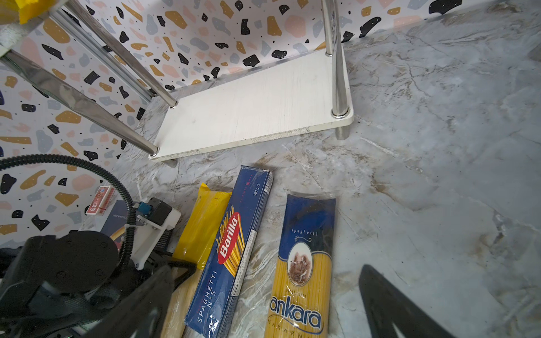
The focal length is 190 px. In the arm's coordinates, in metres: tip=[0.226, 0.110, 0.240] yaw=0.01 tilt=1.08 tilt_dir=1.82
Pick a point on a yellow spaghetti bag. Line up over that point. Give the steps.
Yellow spaghetti bag: at (297, 318)
Where the gripper would land: (327, 290)
Gap right in the picture ≈ -0.042 m
Gap up in the picture ≈ -0.031 m
Picture right, in the arm's axes = (cos(yaw), sin(yaw)) = (cos(0.01), sin(0.01)) = (1.000, 0.010)
Picture up, in the arm's axes = (-sin(yaw), cos(yaw)) = (-0.010, 1.000)
Move = gap right × picture right + gap up × picture up = -0.042 × (1.000, 0.010) + (-0.031) × (-0.010, 1.000) = (-0.042, -0.031) m
New position = tip + move = (0.226, 0.110) + (-0.042, -0.031) = (0.184, 0.079) m
Distance to move = √((-0.042)² + (-0.031)²) = 0.052 m
Lined up before the move (within 0.02 m)? 0.052 ≥ 0.02, so no
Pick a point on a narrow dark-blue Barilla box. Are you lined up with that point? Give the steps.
Narrow dark-blue Barilla box: at (209, 317)
Where the gripper would land: (327, 290)
Gap right in the picture ≈ -0.174 m
Gap up in the picture ≈ -0.034 m
Picture right, in the arm's axes = (cos(yaw), sin(yaw)) = (cos(0.01), sin(0.01)) = (1.000, 0.010)
Picture up, in the arm's axes = (-sin(yaw), cos(yaw)) = (-0.010, 1.000)
Move = gap right × picture right + gap up × picture up = -0.174 × (1.000, 0.010) + (-0.034) × (-0.010, 1.000) = (-0.174, -0.036) m
New position = tip + move = (0.226, 0.110) + (-0.174, -0.036) = (0.052, 0.074) m
Distance to move = √((-0.174)² + (-0.036)²) = 0.178 m
Lined up (within 0.02 m)? 0.178 ≥ 0.02, so no
